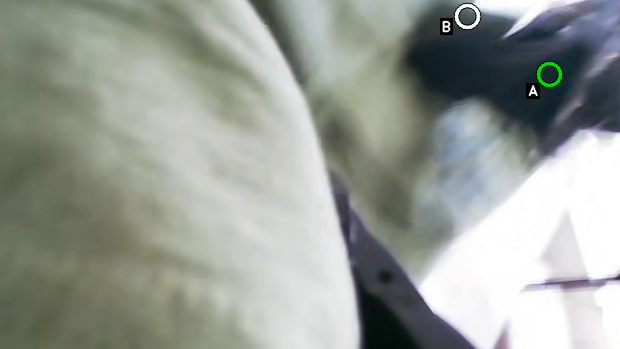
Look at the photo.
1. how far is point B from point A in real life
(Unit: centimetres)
5.7
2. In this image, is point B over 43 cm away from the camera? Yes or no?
no
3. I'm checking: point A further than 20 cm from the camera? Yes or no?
yes
